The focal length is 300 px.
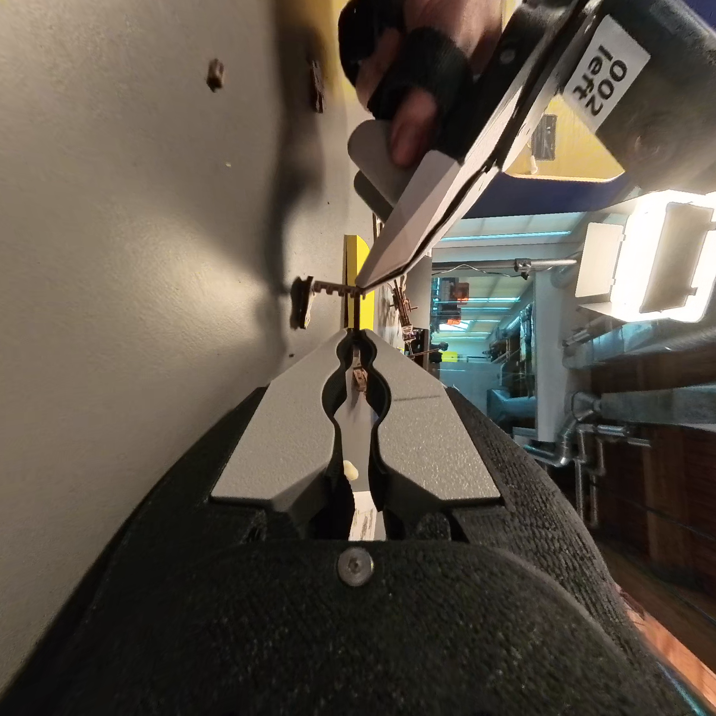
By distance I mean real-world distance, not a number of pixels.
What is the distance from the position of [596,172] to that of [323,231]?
0.571 meters

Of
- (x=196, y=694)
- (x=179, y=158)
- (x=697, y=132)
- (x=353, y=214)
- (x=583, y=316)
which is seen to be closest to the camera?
(x=196, y=694)

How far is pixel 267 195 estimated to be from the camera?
4.43 inches

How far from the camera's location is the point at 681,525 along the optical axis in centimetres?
297.6

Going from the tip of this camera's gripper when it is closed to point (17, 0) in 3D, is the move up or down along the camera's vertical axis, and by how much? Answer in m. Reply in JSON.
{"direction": "up", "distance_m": 0.039}

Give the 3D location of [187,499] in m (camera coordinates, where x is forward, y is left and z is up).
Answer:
(0.064, 0.037, -0.030)

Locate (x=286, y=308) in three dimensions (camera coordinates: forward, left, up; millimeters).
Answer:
(131, 31, 22)

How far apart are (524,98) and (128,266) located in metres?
0.171

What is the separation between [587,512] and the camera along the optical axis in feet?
14.107

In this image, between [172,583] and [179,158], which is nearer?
[172,583]

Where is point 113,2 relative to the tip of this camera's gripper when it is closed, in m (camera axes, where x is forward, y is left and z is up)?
(-0.096, 0.046, 0.054)

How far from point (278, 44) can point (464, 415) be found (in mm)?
153

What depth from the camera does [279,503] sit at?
64 mm

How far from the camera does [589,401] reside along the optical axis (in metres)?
4.081

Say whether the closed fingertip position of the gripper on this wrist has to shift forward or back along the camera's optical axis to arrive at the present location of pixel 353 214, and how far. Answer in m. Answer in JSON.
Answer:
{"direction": "forward", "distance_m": 0.077}

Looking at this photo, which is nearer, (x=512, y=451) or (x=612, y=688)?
(x=612, y=688)

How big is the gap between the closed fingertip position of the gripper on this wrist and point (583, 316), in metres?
5.769

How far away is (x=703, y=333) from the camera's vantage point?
7.580 ft

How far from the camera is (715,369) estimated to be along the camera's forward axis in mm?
2749

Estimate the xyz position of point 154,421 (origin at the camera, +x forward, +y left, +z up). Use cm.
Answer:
(7.0, 4.7, -1.5)

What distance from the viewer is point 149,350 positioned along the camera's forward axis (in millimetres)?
68

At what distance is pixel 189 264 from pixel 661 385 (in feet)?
15.345

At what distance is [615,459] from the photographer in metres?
3.942

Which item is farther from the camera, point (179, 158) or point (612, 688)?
point (179, 158)

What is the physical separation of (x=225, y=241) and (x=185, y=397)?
1.87 inches

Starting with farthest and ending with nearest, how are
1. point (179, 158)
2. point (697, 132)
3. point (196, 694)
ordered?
point (697, 132)
point (179, 158)
point (196, 694)

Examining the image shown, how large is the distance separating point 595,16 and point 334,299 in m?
0.178
